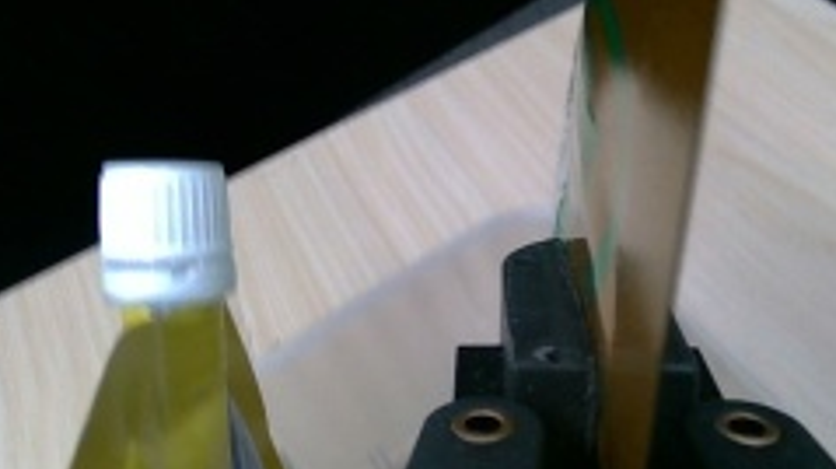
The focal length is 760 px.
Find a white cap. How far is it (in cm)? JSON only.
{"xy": [162, 208], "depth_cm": 11.7}
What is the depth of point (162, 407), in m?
0.096
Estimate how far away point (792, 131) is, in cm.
36.5
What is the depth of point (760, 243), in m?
0.330
